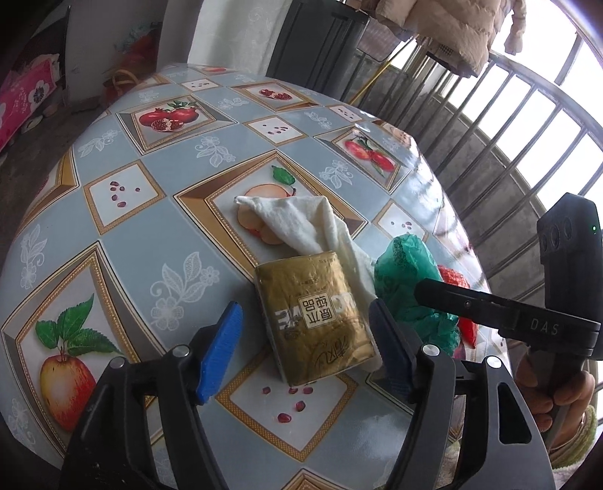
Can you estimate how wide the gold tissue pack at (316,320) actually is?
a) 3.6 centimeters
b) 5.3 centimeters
b

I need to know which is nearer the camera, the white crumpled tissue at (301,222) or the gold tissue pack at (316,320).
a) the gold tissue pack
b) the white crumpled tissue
a

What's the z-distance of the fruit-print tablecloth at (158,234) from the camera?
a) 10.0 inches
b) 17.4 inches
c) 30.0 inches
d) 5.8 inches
d

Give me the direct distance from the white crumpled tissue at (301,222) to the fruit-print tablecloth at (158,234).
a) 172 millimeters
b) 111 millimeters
b

